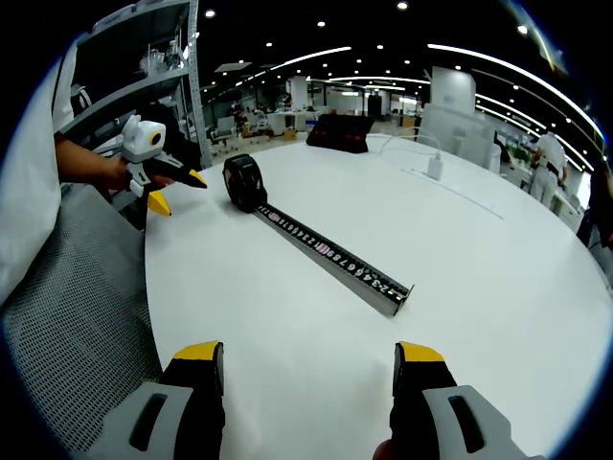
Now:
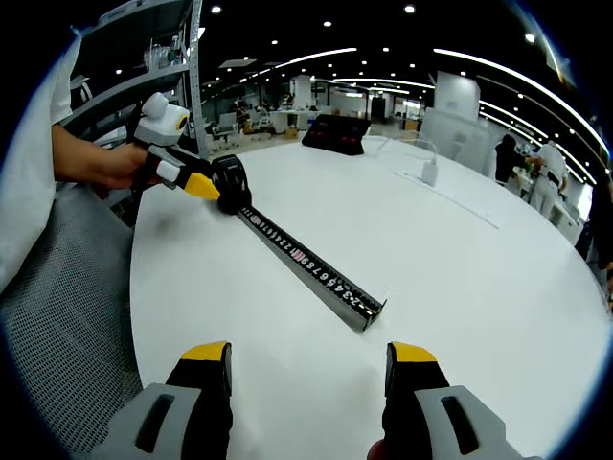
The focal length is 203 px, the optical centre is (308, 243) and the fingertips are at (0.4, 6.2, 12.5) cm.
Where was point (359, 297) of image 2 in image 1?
[387, 284]
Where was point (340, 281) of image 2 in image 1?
[367, 270]
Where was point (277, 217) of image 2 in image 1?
[295, 213]
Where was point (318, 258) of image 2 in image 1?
[344, 250]
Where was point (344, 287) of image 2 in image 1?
[372, 275]
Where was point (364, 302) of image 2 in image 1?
[393, 289]
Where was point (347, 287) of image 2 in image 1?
[374, 275]
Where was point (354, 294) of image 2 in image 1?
[383, 282]
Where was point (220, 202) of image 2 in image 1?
[236, 201]
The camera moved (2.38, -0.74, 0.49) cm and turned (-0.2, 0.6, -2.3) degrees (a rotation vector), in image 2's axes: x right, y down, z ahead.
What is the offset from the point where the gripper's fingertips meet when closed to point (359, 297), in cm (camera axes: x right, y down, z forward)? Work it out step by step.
In image 1: (387, 284)
Lens distortion: too large to triangulate
Depth ≈ 16.5 cm
Right of the camera ≈ 4.3 cm
Down from the camera ≈ 4.6 cm
From the fingertips = (right, down, depth) - fingertips = (4.3, 4.6, 16.5) - (0.4, 6.2, 12.5) = (3.9, -1.6, 4.0) cm
If I closed now, would that point be between the fingertips? no
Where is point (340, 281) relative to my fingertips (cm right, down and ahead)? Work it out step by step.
In image 1: (367, 270)
Lens distortion: small
With the camera's turn undone = (367, 270) rotated by (0.2, -0.6, 2.3) degrees = (364, 271)
Shift in x = 364 - 340 = 24 px
Pixels from centre = 364 - 308 = 56 px
Depth = (focal length * move right - pixels from centre * move ahead) / shift = (203 * 2.38 - 56 * 0.49) / 24 = (483.14 - 27.44) / 24 = 455.7 / 24 = 19.0 cm
Right of the camera = (x - centre x) * depth / focal length = (340 - 308) * 19.0 / 203 = 3.0 cm
Down from the camera = (y - centre y) * depth / focal length = (281 - 243) * 19.0 / 203 = 3.6 cm
From the fingertips = (right, down, depth) - fingertips = (3.0, 3.6, 19.0) - (0.4, 6.2, 12.5) = (2.6, -2.6, 6.5) cm
If I closed now, would that point be between the fingertips? no
